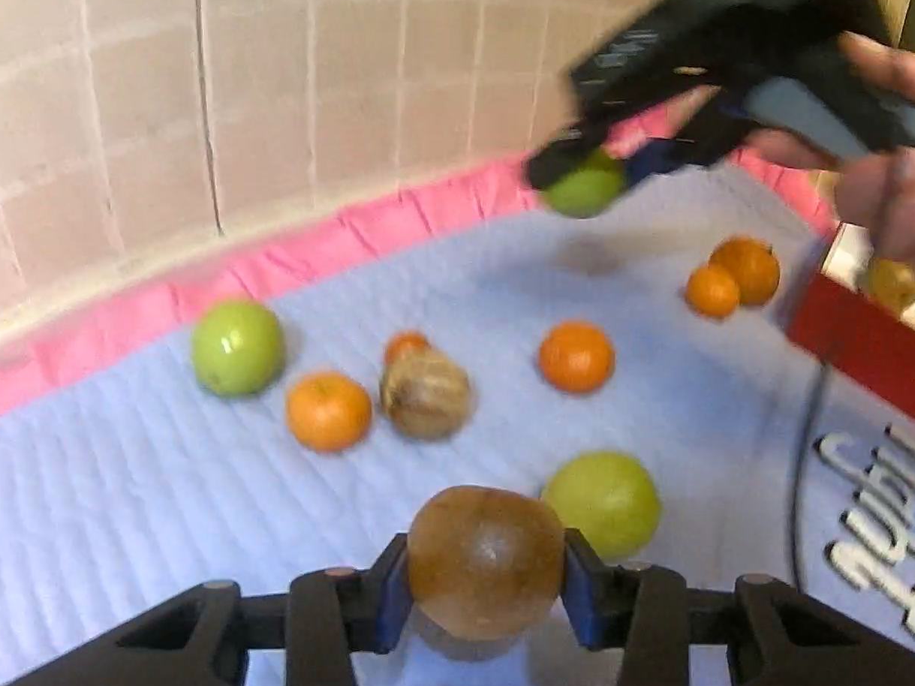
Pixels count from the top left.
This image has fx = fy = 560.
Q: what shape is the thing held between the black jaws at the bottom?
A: roundish, like a ball
Q: For the brownish pale fruit at (426, 392), is its width over 0.02 m?
A: Yes.
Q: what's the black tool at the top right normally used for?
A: it's a gripper, used for grabbing and moving things.
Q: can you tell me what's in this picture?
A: several round fruits, mostly orange, green and brown, sit on a blue quilted cloth with a pink edge while two black grippers each hold one.
Q: Report the point-to-point distance between the blue mat at (109, 546) and the pink cloth at (335, 246). Report lengths in m. No need to be exact. Tell me briefly.
A: I'd say 0.26 m.
